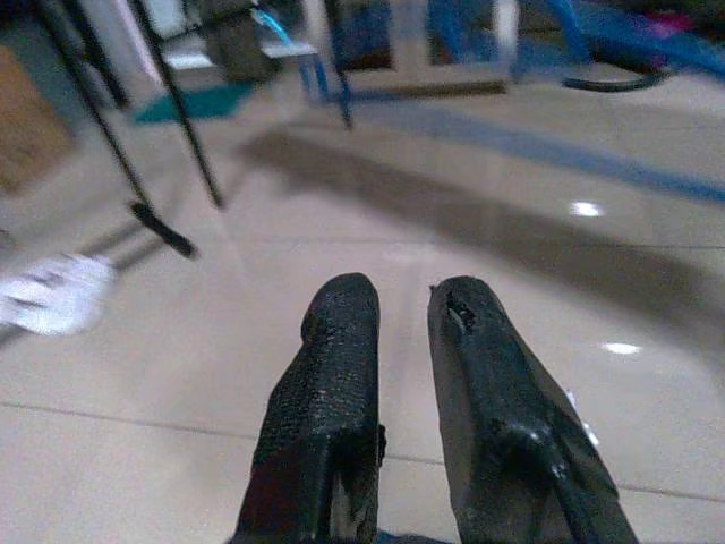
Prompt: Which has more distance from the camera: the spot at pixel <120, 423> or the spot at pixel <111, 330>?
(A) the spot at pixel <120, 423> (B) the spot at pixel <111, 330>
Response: B

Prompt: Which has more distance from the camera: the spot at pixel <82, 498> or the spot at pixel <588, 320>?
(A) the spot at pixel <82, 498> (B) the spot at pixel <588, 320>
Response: B

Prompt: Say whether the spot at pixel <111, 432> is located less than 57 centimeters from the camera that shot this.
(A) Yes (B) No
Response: B

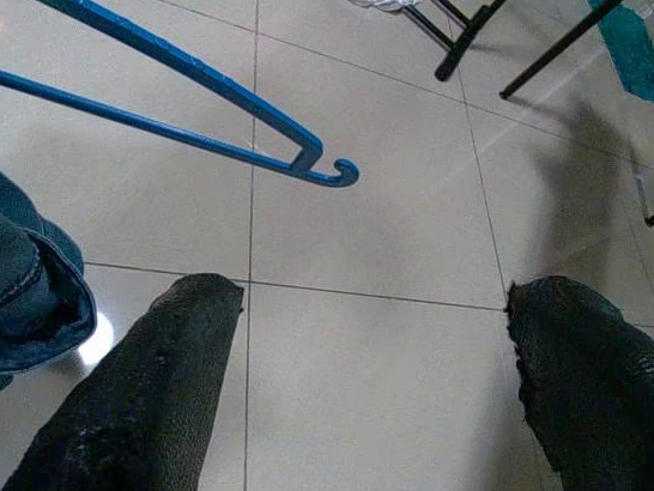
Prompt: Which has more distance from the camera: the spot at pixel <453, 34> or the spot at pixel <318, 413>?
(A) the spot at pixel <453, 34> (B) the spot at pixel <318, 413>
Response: A

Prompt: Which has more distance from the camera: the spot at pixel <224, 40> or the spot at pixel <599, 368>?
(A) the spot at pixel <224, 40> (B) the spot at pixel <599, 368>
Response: A

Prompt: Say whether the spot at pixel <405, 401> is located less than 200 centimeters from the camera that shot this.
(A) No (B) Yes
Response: B

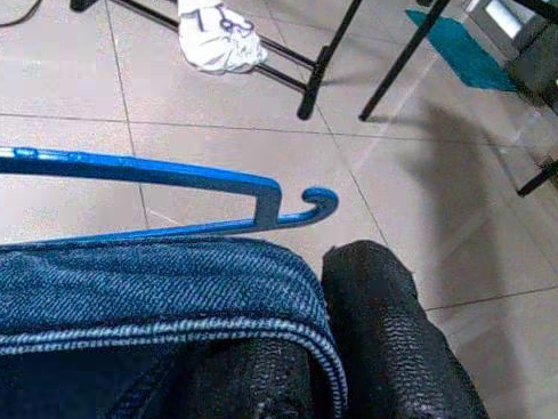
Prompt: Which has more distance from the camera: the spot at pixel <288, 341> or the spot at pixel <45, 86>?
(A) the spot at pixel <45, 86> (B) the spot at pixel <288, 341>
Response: A

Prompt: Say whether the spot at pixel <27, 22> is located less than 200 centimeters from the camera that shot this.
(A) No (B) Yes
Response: B

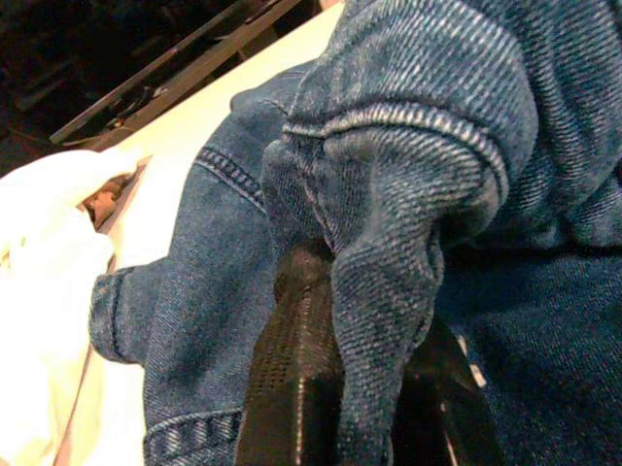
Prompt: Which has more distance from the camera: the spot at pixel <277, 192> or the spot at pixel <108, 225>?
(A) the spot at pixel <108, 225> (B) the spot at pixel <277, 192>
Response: A

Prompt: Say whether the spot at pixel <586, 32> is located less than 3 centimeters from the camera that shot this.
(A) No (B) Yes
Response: A

